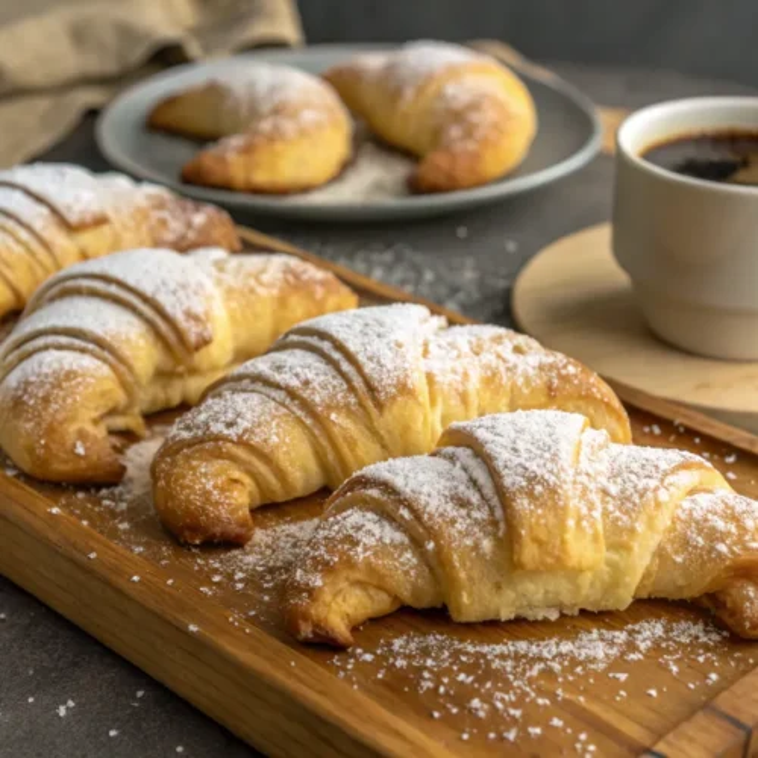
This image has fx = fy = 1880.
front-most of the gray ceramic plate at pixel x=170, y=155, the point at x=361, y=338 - The point at x=361, y=338.
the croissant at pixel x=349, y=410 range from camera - 52.7 centimeters.
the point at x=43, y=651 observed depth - 50.6 centimeters.
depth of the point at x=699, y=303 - 60.7 centimeters.
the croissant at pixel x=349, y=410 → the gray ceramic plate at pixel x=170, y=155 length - 29.3 centimeters.
